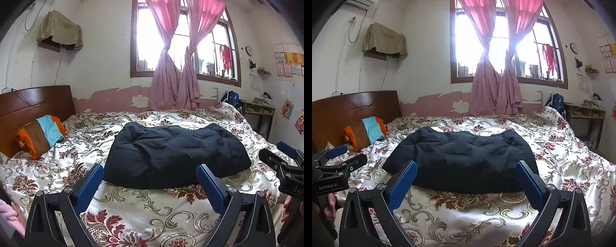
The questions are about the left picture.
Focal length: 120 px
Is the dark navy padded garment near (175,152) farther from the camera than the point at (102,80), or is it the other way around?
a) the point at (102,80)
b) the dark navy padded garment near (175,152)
a)
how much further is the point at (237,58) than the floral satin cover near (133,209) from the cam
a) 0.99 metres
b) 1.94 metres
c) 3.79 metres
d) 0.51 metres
a)
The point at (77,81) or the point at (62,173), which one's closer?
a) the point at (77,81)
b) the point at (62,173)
b)
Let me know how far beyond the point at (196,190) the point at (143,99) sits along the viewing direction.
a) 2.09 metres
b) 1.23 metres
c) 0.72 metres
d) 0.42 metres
b)
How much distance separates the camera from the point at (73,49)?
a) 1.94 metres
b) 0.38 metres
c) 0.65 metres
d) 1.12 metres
d)
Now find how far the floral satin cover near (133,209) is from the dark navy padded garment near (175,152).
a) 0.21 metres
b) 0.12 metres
a)
